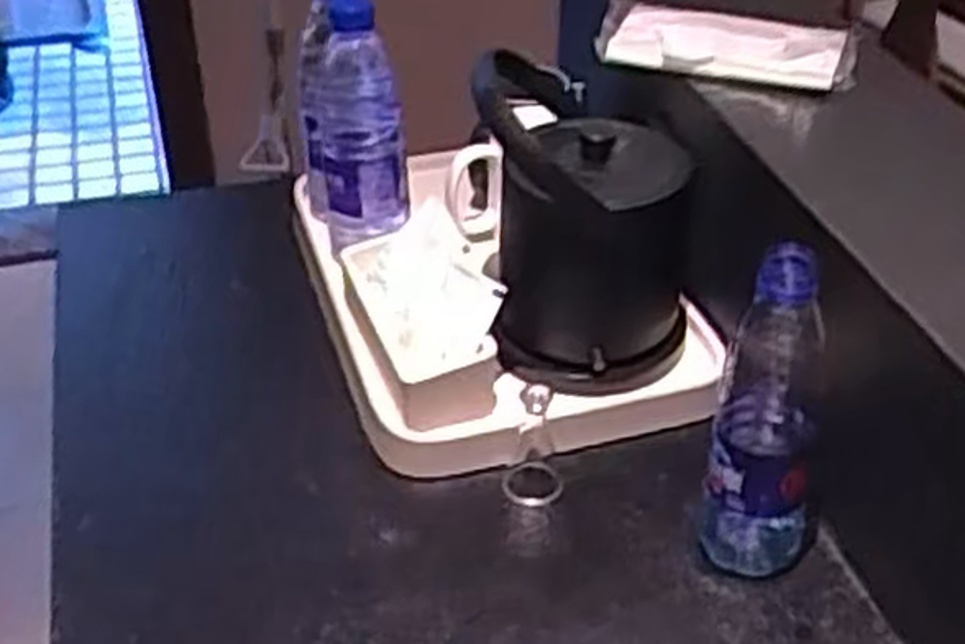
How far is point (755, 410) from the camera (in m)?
0.683
